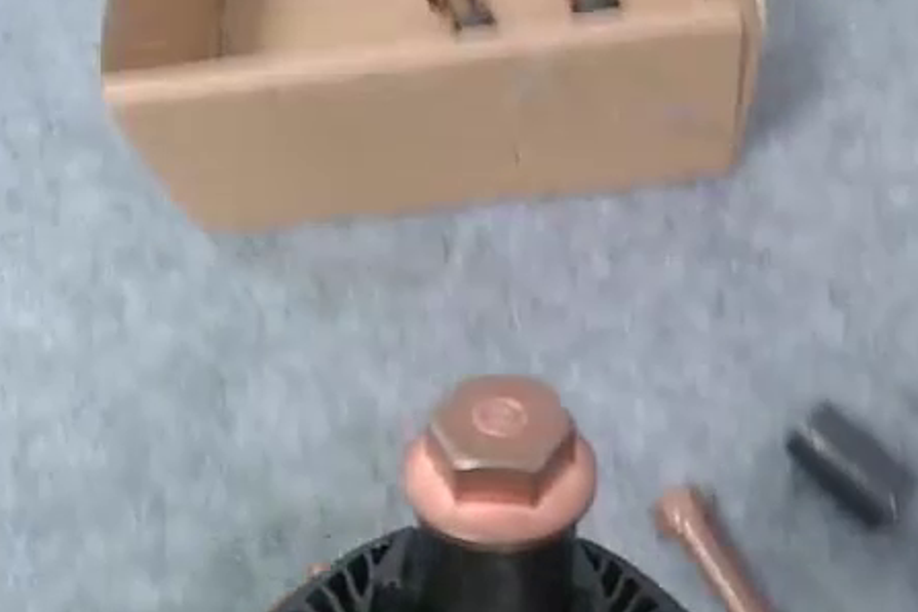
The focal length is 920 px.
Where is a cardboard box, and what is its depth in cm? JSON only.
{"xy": [424, 122], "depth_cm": 27.7}
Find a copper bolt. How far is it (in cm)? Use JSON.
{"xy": [498, 461], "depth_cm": 10.8}
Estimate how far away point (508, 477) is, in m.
0.108
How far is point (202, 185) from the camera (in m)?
0.301
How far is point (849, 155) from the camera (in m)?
0.308
